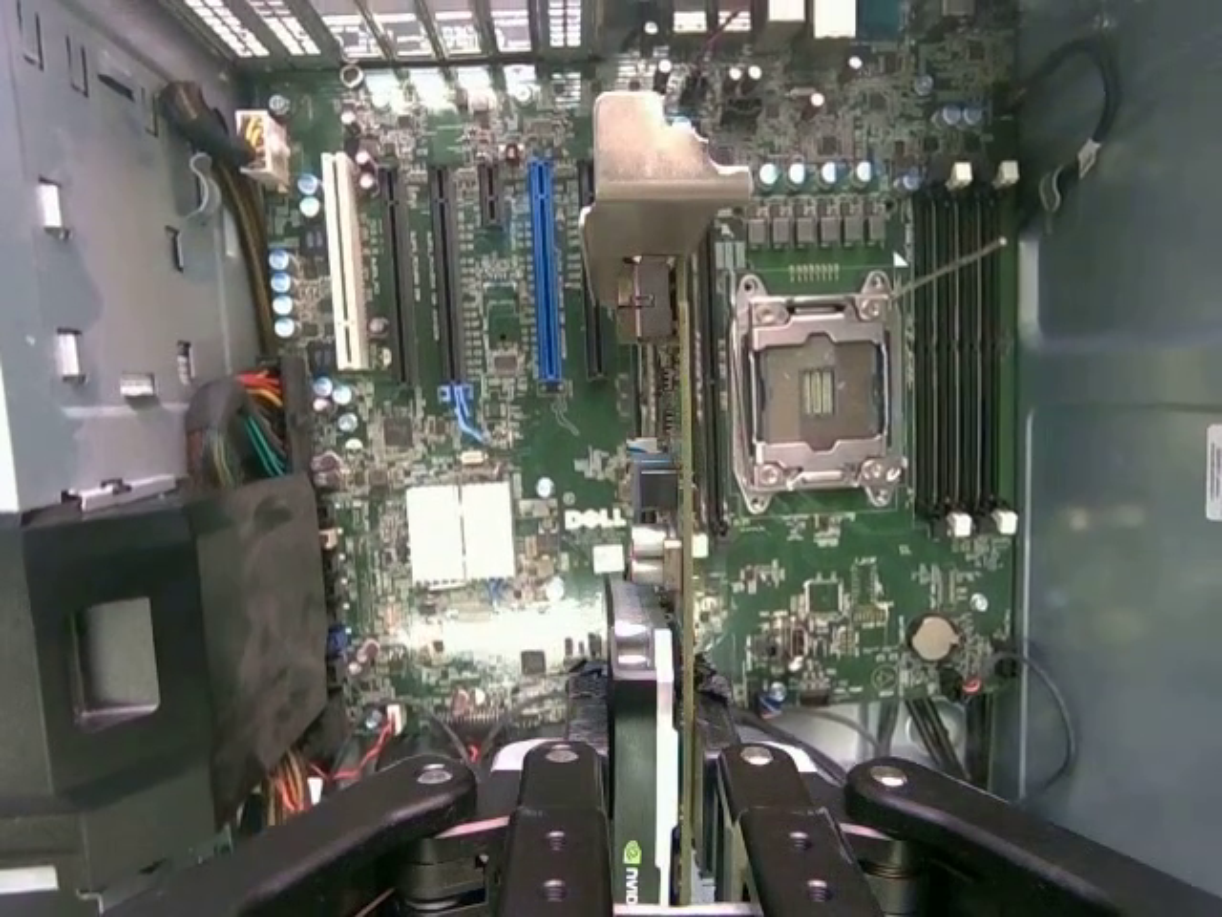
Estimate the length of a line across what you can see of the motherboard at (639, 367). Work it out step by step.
True size ≈ 30.3 cm
Opposite edges: (313, 388), (1013, 344)
Apparent size = sqrt((1013 - 313)^2 + (388 - 344)^2) = 701 px
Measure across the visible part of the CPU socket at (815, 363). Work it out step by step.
True size ≈ 8.3 cm
Opposite edges: (814, 294), (819, 487)
Apparent size = sqrt((819 - 814)^2 + (487 - 294)^2) = 193 px
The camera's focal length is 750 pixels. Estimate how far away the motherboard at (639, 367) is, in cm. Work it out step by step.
Distance from the camera = focal length * true size / apparent size = 750 * 30.3 / 701 = 32.4 cm
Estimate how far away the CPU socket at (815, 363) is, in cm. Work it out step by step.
Distance from the camera = focal length * true size / apparent size = 750 * 8.3 / 193 = 32.3 cm
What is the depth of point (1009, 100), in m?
0.32
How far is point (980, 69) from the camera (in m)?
0.32
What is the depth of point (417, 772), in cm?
9.9
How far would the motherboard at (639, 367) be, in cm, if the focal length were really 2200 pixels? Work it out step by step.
Distance from the camera = focal length * true size / apparent size = 2200 * 30.3 / 701 = 95.1 cm
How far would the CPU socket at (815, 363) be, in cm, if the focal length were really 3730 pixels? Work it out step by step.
Distance from the camera = focal length * true size / apparent size = 3730 * 8.3 / 193 = 160.4 cm
